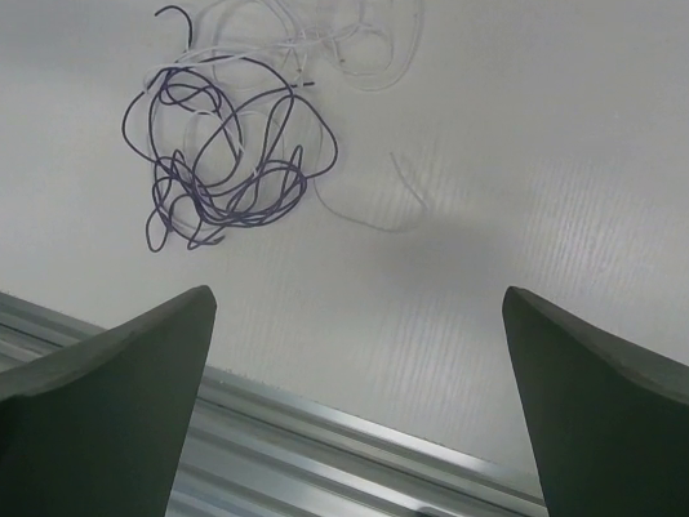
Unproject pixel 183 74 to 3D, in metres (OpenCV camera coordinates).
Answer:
(-0.110, -0.126, 0.343)

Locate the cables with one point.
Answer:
(222, 168)

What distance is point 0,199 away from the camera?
1.295ft

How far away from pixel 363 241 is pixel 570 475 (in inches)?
9.12

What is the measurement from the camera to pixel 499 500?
324 millimetres

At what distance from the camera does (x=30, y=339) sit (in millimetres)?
402

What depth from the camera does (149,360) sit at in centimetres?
10.8

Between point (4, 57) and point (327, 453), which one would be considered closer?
point (327, 453)

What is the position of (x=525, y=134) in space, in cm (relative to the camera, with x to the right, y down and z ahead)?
(10.7, -7.3, 29.2)

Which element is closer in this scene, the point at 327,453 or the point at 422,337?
the point at 422,337

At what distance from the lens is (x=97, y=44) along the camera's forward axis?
0.357m

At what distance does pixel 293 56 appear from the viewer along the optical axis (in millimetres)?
322

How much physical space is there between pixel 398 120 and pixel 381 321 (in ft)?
0.422

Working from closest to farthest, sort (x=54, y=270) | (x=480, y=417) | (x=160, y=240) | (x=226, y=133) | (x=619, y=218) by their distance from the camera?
(x=619, y=218) → (x=480, y=417) → (x=226, y=133) → (x=160, y=240) → (x=54, y=270)

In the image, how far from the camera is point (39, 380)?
8.2 cm

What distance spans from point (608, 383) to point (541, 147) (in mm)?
233

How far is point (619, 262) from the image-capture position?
0.287 metres

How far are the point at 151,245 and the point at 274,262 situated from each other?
0.311ft
